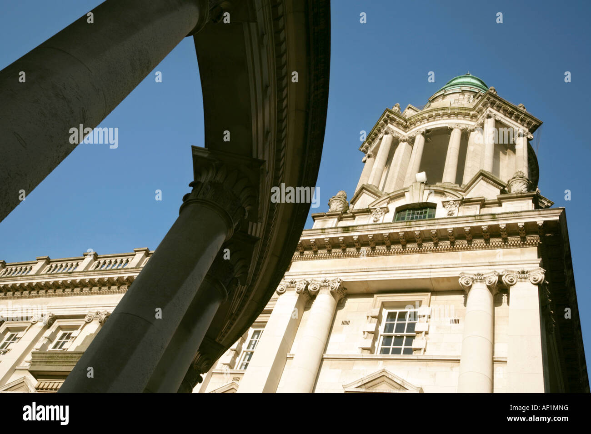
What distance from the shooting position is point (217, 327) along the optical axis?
494 inches

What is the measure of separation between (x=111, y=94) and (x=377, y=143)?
1377 inches

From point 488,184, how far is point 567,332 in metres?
8.88

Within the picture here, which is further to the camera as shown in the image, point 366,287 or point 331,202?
point 331,202

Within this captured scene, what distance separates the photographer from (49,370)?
2520 cm

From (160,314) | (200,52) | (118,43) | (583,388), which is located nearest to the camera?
(118,43)

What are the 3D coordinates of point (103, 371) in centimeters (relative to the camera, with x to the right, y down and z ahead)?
(-235, 189, 607)

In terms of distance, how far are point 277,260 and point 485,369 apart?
9080mm

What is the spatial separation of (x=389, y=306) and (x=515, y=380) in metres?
7.22

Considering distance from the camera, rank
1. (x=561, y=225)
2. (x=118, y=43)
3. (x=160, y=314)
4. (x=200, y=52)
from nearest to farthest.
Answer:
(x=118, y=43) < (x=160, y=314) < (x=200, y=52) < (x=561, y=225)

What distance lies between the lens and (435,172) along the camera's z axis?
130 feet

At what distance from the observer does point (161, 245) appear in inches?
299

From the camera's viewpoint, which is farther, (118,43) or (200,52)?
(200,52)

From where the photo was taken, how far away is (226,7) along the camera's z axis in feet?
24.2

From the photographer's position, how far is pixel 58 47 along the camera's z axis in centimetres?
448

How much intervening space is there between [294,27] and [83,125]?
218 inches

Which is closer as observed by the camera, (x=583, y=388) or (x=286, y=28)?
(x=286, y=28)

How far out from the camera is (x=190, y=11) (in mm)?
6082

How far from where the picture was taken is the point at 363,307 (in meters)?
22.8

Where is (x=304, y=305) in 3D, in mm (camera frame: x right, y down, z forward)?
(443, 4195, 23609)

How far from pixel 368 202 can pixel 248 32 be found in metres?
24.0

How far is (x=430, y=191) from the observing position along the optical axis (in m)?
29.0

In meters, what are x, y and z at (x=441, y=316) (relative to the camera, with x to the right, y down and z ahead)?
(6.14, 4.20, 20.92)
